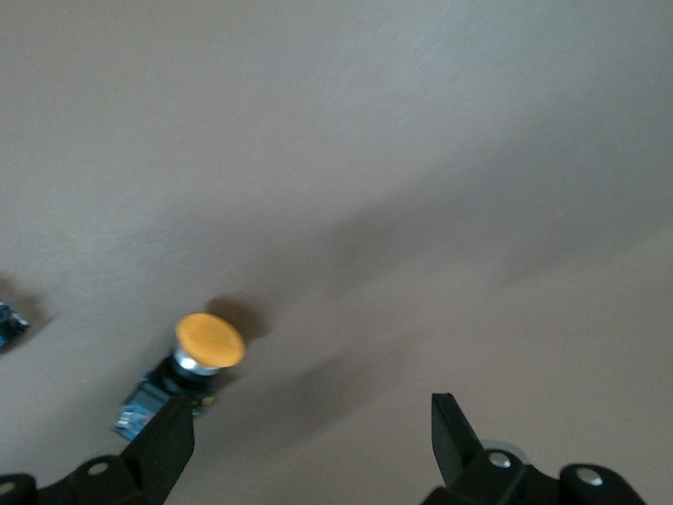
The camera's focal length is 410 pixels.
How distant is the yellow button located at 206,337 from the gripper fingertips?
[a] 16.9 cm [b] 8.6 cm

b

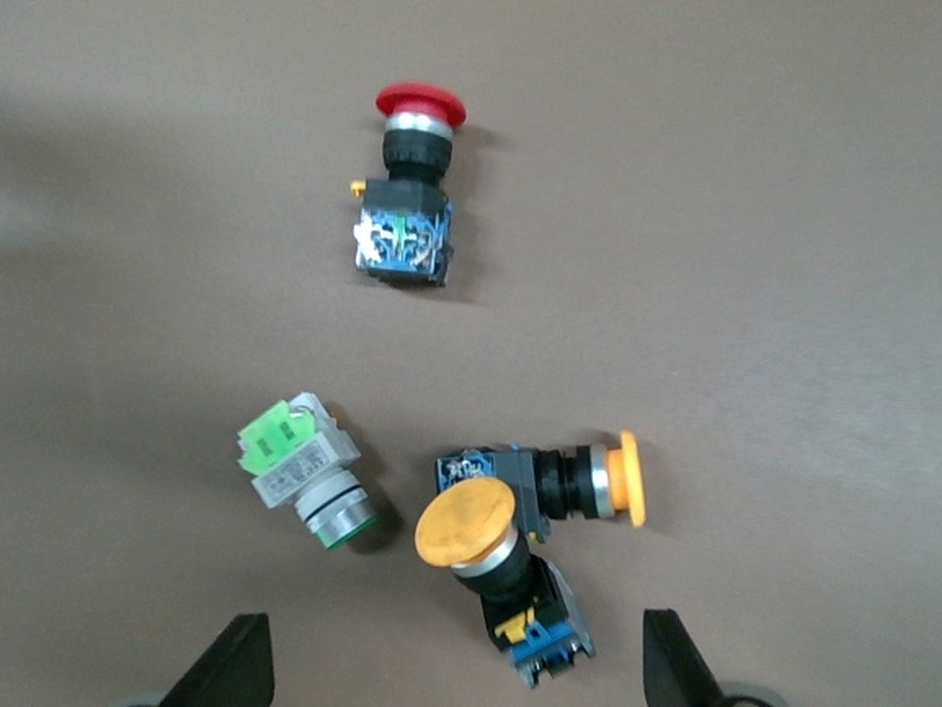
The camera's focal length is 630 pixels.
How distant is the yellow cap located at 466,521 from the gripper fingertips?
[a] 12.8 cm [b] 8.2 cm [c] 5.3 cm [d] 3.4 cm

c

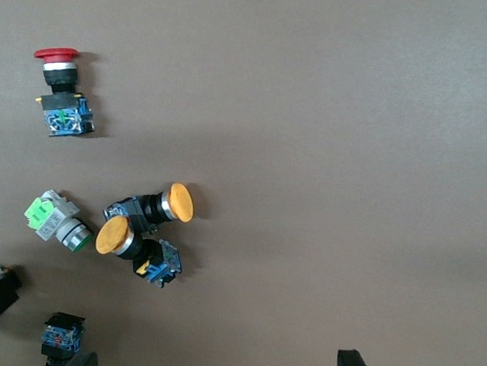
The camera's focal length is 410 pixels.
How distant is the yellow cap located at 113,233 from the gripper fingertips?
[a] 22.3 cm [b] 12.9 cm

a

